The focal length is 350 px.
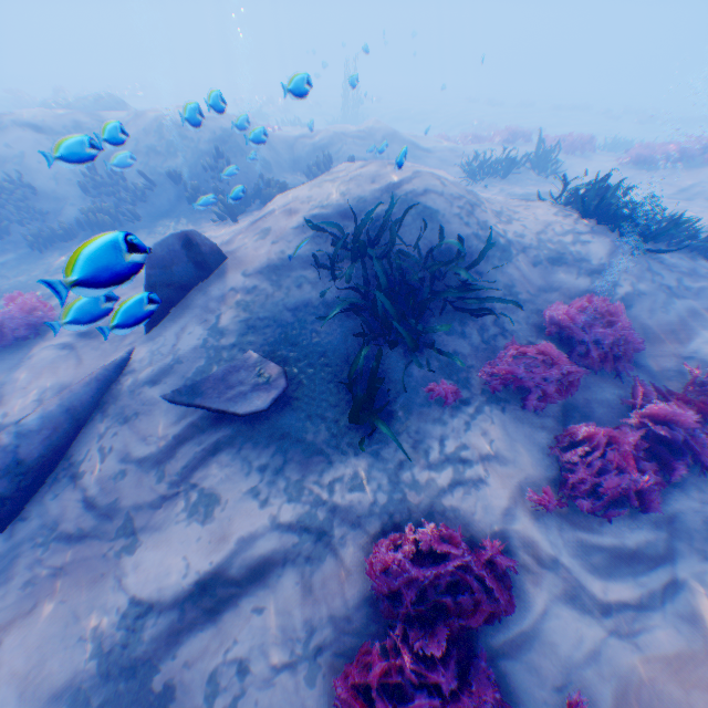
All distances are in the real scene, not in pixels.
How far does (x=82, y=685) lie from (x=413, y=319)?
5452 millimetres

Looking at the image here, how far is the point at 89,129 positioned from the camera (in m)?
12.0

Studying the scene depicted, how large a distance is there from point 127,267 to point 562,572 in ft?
15.2

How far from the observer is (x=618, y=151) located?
69.8 feet

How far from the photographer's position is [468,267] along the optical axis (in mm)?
5613

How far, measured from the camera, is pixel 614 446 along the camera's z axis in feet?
13.5

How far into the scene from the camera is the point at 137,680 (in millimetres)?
3336

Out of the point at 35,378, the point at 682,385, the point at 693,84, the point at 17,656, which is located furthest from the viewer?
the point at 693,84

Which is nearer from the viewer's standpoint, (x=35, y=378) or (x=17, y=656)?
(x=17, y=656)

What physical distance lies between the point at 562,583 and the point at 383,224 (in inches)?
199

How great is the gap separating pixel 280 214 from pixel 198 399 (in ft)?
13.0

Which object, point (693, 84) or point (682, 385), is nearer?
point (682, 385)

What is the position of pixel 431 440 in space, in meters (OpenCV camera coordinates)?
(0.95, 1.06, 4.33)

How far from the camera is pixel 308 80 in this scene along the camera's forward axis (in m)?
6.05

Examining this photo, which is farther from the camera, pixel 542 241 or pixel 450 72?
pixel 450 72

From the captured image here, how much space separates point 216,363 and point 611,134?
3647 cm

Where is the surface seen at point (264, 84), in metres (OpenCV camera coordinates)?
(-12.68, -38.36, 50.41)

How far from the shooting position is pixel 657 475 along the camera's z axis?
13.2 feet

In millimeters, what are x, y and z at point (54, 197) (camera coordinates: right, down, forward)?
(-9437, -4937, 11164)

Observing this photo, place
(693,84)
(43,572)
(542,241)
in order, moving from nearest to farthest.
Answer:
(43,572) → (542,241) → (693,84)

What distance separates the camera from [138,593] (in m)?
3.71

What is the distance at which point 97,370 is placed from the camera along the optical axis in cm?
517

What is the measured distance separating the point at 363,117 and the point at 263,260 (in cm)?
3529
